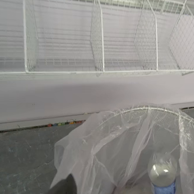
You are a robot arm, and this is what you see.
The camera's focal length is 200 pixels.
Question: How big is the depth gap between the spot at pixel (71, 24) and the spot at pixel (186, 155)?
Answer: Roughly 14.0 centimetres.

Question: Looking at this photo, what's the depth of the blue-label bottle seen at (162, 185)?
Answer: That's 37.9 centimetres.

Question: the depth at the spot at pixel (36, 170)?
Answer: Roughly 59.2 centimetres.

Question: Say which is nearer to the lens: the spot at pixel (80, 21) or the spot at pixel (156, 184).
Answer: The spot at pixel (156, 184), by the look of it.

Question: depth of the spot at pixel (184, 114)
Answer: Looks like 35.1 centimetres.

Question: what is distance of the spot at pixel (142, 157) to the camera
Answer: Approximately 45.0 centimetres.

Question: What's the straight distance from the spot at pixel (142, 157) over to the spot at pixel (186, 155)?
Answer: About 11.4 centimetres apart.

